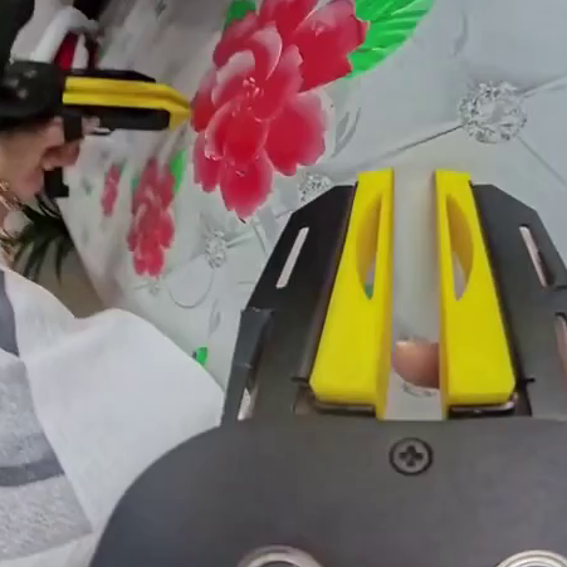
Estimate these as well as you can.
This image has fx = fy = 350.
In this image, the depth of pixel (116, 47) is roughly 618 millimeters.
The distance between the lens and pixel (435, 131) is 158 millimeters.
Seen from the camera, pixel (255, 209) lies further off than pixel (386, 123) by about 83 millimeters.
